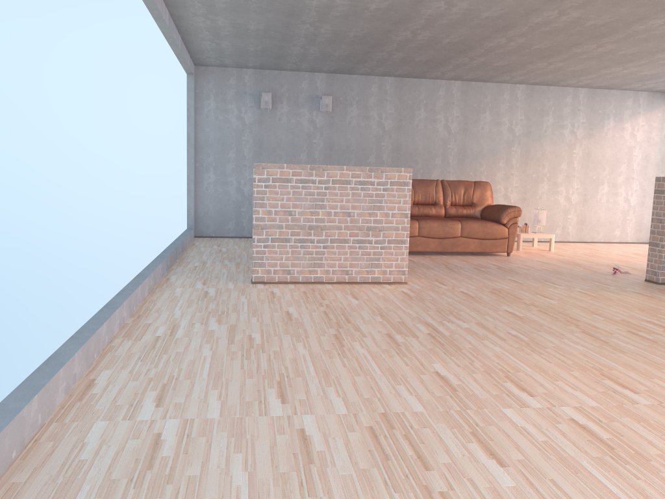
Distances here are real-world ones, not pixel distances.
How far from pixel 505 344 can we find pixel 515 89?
21.6ft

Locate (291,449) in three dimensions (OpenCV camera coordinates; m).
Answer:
(-0.14, 0.71, 2.04)

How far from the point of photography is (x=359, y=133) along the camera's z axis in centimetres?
871

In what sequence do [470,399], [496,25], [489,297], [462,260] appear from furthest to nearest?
[462,260]
[496,25]
[489,297]
[470,399]

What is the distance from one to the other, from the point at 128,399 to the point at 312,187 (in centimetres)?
294

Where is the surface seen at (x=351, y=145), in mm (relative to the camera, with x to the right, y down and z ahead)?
(280, -1577, 8713)

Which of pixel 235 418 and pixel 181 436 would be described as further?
pixel 235 418

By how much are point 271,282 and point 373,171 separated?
134cm

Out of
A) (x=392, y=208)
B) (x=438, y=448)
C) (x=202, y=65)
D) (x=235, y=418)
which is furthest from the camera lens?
(x=202, y=65)

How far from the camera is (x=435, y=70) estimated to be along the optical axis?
804 cm

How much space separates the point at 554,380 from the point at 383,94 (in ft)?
21.6

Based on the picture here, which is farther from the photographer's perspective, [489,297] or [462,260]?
[462,260]

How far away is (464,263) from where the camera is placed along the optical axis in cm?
673

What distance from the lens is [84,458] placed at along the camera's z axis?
6.35ft

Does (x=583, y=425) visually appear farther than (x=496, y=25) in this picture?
No

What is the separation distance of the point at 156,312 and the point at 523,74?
6.42m

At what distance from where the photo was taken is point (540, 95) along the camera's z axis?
356 inches

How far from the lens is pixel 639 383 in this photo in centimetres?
284

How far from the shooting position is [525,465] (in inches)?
77.8

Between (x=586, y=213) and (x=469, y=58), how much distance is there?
12.4 ft

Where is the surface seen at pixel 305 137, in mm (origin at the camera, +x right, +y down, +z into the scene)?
(-402, -1672, 8596)

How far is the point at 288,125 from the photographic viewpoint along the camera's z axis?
8.54m

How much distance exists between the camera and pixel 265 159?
856cm
